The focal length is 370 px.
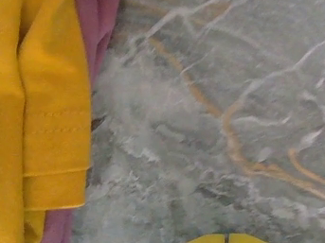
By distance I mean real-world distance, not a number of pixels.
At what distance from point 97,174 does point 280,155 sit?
0.084 metres

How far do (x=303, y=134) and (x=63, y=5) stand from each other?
0.378 ft

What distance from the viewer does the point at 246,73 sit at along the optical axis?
0.558 feet

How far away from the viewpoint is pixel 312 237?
0.165 meters

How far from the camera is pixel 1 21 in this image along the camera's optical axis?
136 millimetres

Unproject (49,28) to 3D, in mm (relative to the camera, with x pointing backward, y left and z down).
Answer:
(-138, 39, -33)

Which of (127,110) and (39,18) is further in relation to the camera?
(127,110)

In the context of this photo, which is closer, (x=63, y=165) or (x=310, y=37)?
(x=63, y=165)

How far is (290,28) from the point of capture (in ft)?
0.556

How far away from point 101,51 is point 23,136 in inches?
1.97

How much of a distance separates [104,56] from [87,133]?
43mm

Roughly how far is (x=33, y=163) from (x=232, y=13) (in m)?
0.107

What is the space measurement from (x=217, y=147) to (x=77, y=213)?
0.069 metres

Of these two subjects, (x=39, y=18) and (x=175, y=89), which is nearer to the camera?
(x=39, y=18)

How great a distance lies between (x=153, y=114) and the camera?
0.172 meters

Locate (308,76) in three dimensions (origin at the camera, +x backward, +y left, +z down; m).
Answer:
(-0.168, -0.069, -0.021)

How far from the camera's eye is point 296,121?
0.167 metres

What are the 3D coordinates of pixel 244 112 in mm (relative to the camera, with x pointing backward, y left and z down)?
(-169, -38, -4)

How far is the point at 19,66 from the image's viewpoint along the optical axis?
13.9cm

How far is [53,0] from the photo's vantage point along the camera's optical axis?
13.7 cm

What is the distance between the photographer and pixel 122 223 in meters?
0.171
